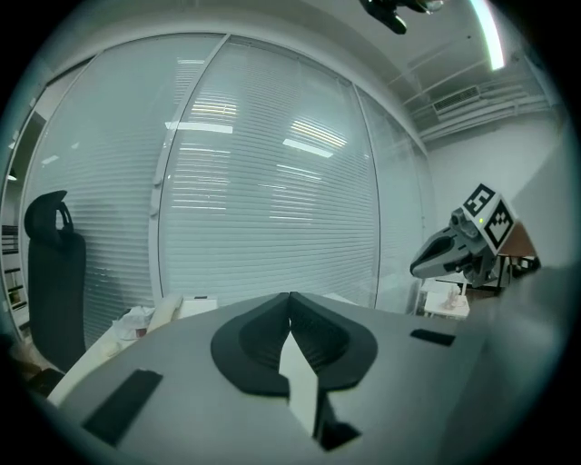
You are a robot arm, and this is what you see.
1. How distant is the blinds at (271, 181) from the surface at (390, 234)?
The Euclidean distance from the surface at (390, 234) to the blinds at (271, 181) measures 926 mm.
